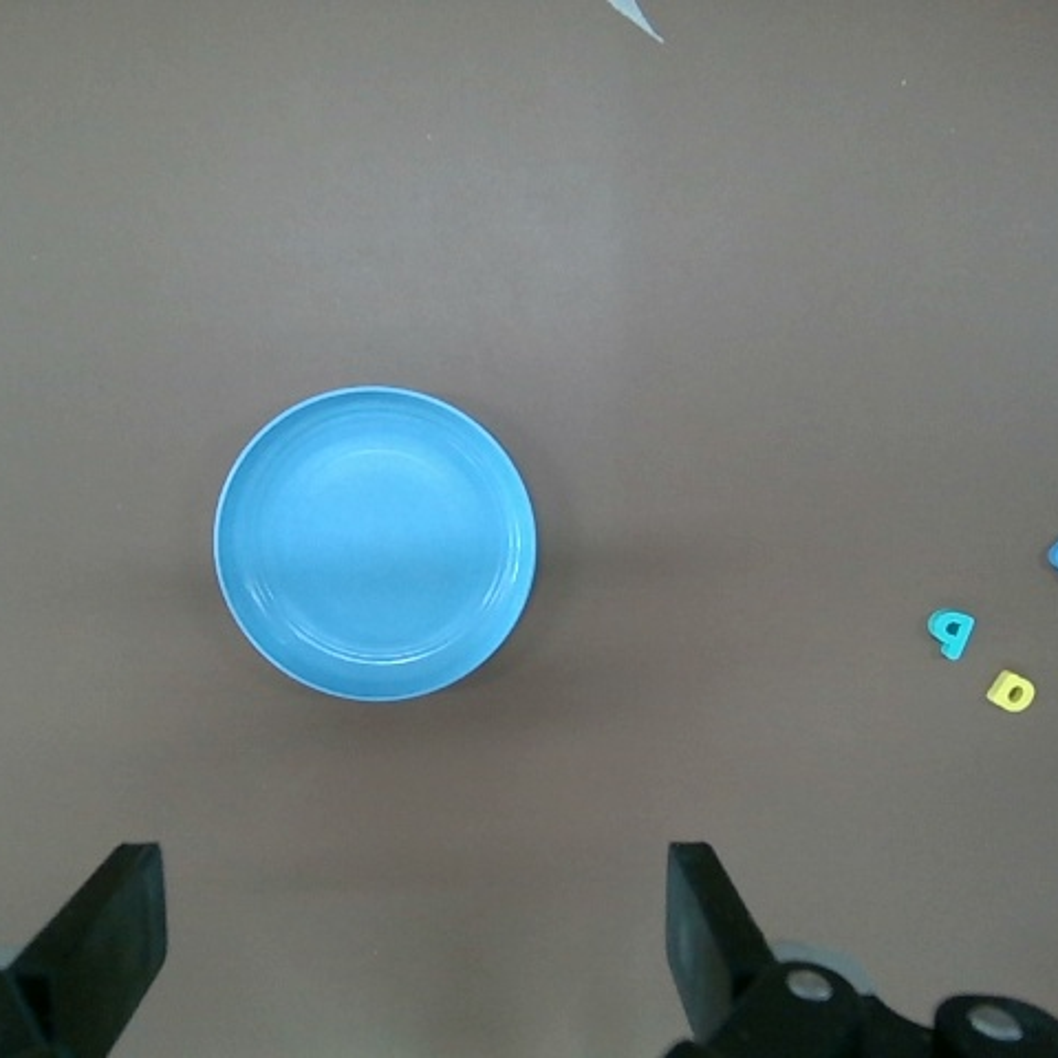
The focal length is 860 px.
Ignore everything else; how wide is the blue plate?
A) 109 mm
B) 657 mm
C) 361 mm
D) 198 mm
-> D
For this image, determine the depth of the blue plate.
A) 52 mm
B) 543 mm
C) 114 mm
D) 249 mm
-> B
